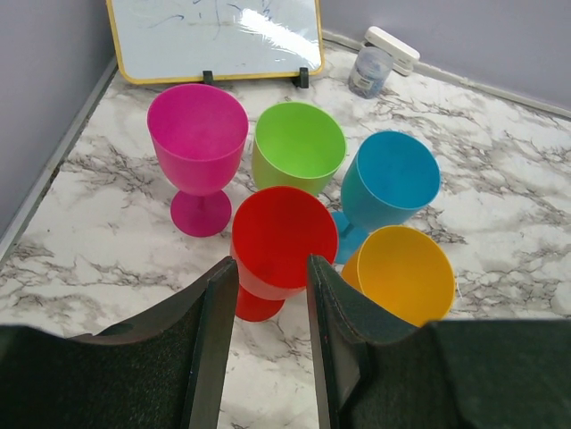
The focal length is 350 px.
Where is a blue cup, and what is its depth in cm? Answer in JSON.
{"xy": [391, 180], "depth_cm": 37.8}
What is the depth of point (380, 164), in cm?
36.6
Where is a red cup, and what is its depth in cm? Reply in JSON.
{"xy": [282, 225], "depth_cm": 30.3}
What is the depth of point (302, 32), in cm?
53.2
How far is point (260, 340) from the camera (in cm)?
38.6
